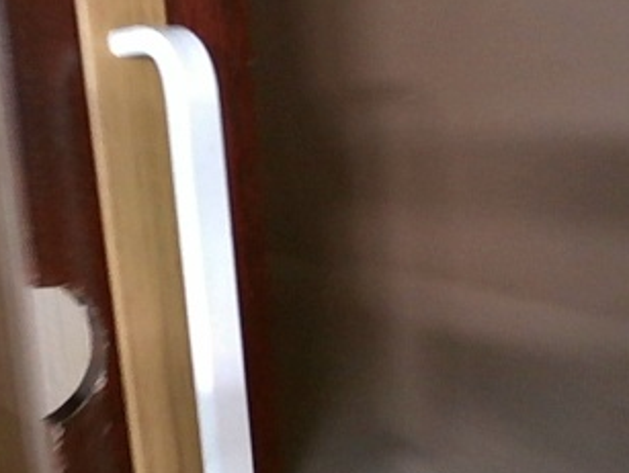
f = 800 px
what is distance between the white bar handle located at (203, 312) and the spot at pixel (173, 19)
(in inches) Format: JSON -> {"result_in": 3.4}
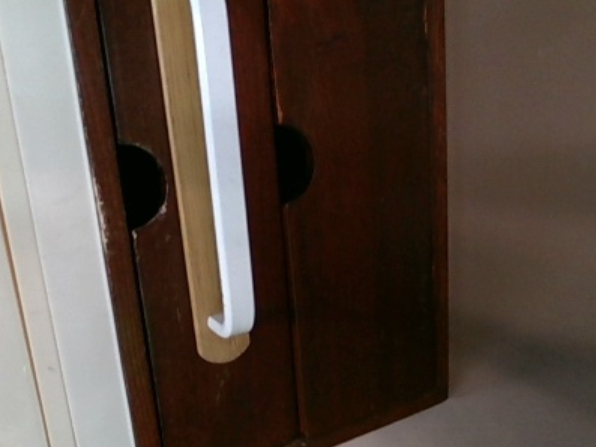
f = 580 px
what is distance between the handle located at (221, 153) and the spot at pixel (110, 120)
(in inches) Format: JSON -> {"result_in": 2.1}
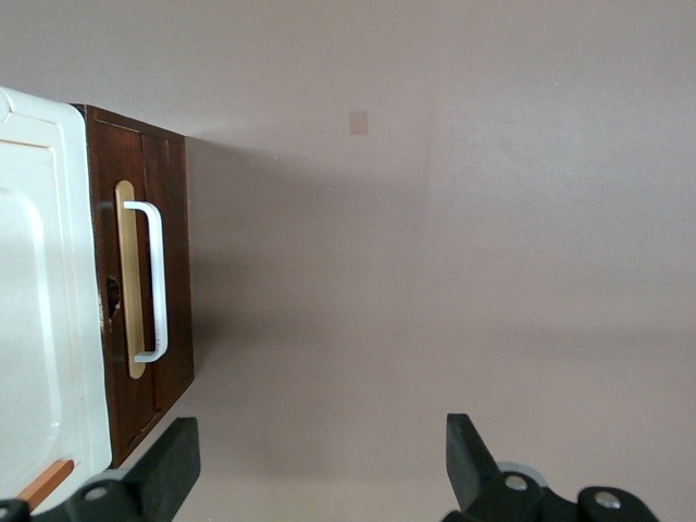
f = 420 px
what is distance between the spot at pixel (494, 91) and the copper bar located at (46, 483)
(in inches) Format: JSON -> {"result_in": 23.6}
